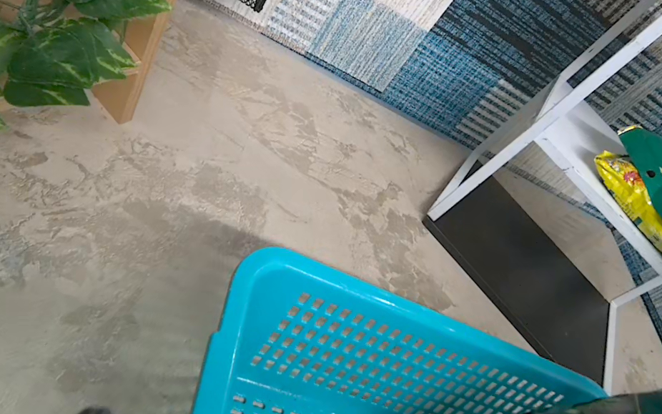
The distance from the camera to the shelf near 627,221 exceeds that to point 27,239 by 11.6cm.
Along the camera's viewing axis, point 622,90 is 73.3cm out.
By my estimate, point 440,79 is 68.9cm from the camera.
Point 141,64 has a depth from the camera of 37.5cm.
